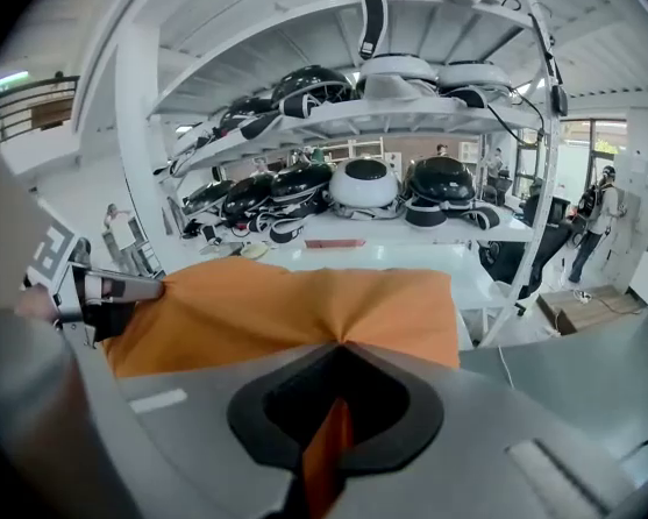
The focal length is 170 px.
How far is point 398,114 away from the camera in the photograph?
41.0 cm

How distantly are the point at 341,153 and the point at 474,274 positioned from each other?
199.71 inches

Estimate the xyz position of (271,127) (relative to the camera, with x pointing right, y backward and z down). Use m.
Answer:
(-0.181, -0.493, -0.432)

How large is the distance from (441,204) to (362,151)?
4.958 meters

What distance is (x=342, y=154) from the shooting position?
15.390 ft

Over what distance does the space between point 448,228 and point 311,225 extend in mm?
525

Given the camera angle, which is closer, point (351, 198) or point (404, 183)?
point (351, 198)

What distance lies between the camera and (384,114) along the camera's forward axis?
1.370 feet

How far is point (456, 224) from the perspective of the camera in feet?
1.729

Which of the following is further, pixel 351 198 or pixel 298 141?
pixel 298 141

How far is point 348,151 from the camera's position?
4.614 m

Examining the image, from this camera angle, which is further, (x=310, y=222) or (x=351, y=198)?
(x=310, y=222)

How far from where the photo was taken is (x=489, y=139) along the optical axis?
625 millimetres

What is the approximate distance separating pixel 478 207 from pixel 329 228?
0.570m

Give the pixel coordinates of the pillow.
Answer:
(283, 306)

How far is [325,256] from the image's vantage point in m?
1.323

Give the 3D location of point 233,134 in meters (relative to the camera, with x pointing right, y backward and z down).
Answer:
(-0.358, -0.560, -0.475)

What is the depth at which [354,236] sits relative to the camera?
0.644 meters
